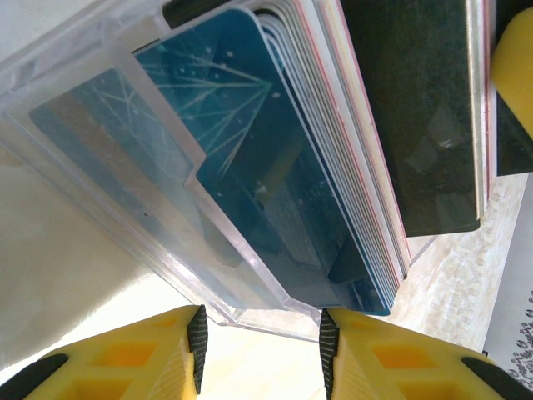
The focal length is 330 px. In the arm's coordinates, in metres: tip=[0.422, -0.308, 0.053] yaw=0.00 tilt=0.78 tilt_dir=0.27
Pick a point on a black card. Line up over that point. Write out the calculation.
Black card: pixel (416, 109)
Going straight down, the gripper lands at: (205, 284)
Error right in the image: about 0.021 m
Error up in the image: about 0.059 m
Image right, in the arm's axes = (cos(yaw), sin(yaw)) = (cos(0.00), sin(0.00)) = (1.000, 0.000)
Image up, in the arm's axes = (-sin(yaw), cos(yaw)) = (0.000, 1.000)
Move = error right * image right + error up * image up = 0.021 * (1.000, 0.000) + 0.059 * (0.000, 1.000) = (0.021, 0.059) m
New position = tip + move = (0.422, -0.308) + (0.021, 0.059) = (0.443, -0.249) m
Length of the move = sqrt(0.021^2 + 0.059^2) = 0.063 m
Lined up before moving (within 0.02 m)? 0.063 >= 0.02, so no
